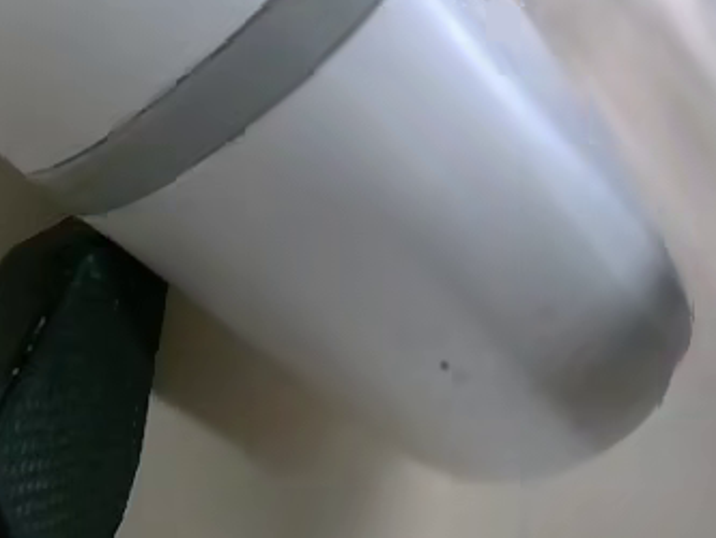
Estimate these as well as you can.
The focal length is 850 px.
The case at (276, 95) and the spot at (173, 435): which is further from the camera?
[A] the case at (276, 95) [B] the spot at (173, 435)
[B]

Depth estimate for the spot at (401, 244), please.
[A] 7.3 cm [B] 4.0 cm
[A]

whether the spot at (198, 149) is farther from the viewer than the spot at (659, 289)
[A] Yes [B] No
[B]

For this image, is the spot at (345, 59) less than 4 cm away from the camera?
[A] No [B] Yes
[A]

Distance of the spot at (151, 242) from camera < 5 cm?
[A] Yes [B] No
[B]

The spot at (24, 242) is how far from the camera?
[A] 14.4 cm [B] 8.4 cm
[B]

